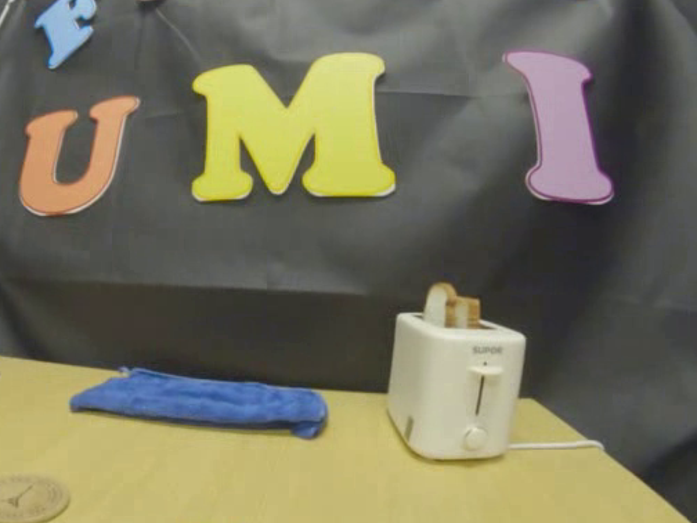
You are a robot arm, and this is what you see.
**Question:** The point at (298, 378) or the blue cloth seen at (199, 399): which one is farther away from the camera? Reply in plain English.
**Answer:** The point at (298, 378) is farther.

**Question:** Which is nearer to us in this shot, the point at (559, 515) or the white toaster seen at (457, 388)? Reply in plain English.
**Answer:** The point at (559, 515) is in front.

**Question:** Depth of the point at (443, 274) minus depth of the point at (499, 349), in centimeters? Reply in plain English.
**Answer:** Around 22.5 cm deeper.

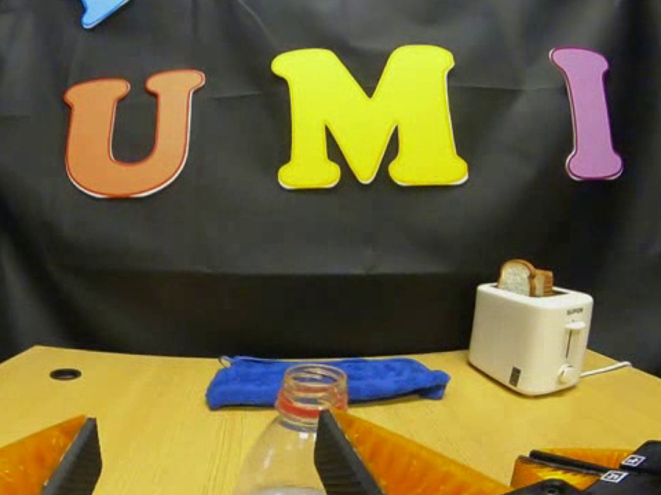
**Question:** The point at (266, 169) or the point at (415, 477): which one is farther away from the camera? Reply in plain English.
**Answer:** The point at (266, 169) is farther.

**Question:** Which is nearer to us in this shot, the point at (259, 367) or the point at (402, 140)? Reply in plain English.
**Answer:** The point at (259, 367) is in front.

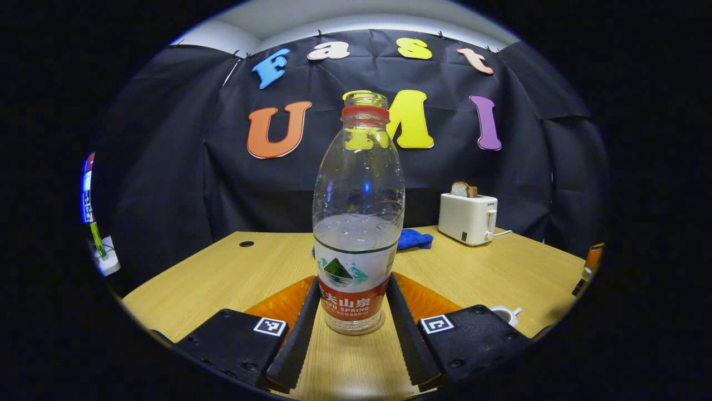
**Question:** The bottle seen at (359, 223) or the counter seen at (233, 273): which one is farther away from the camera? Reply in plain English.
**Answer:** The counter is farther.

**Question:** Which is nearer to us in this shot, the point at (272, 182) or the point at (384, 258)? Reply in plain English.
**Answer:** The point at (384, 258) is in front.

